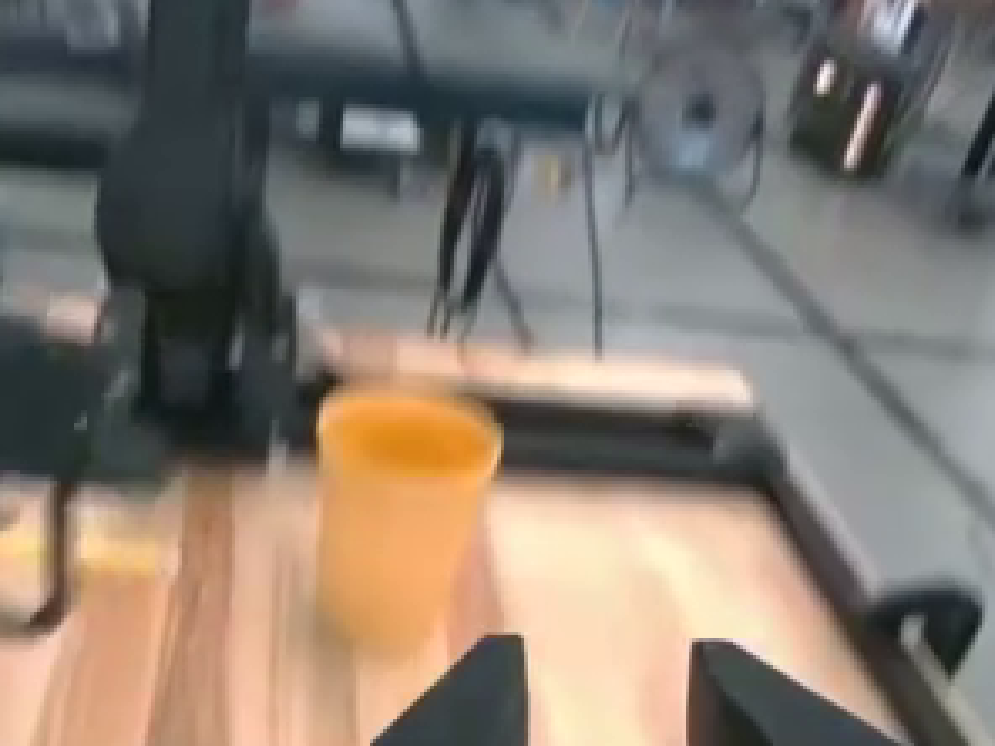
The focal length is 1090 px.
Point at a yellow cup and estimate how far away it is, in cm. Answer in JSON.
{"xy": [411, 445], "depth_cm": 49.8}
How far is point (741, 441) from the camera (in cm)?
71.5
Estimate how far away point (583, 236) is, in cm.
360.4
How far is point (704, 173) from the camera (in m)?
4.42
